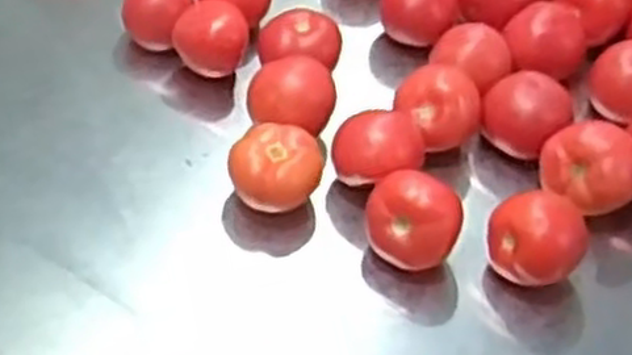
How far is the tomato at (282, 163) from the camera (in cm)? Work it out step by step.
Edges: (227, 168), (324, 168)
Real span ≈ 7.5 cm
Span in pixels = 324 - 227 = 97 px
Focal length ≈ 920 px
Distance = focal length × real span / span in pixels = 920 × 7.5 / 97 = 71.1 cm
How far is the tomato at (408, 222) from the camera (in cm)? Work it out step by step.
Edges: (413, 169), (413, 274)
Real span ≈ 7.6 cm
Span in pixels = 274 - 169 = 105 px
Distance = focal length × real span / span in pixels = 920 × 7.6 / 105 = 66.6 cm
